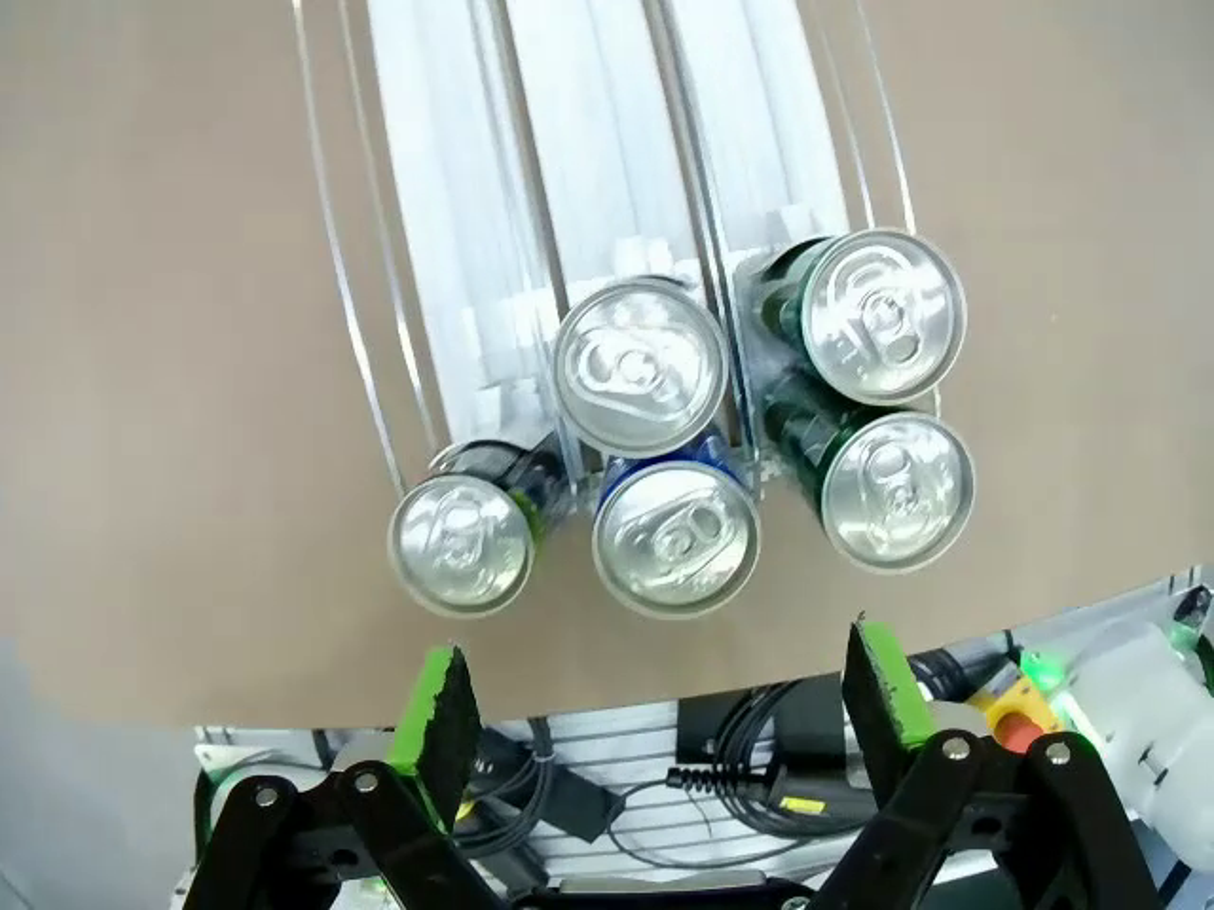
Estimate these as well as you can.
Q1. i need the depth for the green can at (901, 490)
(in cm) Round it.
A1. 20

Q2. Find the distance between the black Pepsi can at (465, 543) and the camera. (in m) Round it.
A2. 0.23

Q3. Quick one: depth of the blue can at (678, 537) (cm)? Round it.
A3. 21

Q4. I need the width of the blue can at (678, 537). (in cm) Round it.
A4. 5

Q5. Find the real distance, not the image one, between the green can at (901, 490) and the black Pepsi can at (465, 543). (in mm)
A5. 146

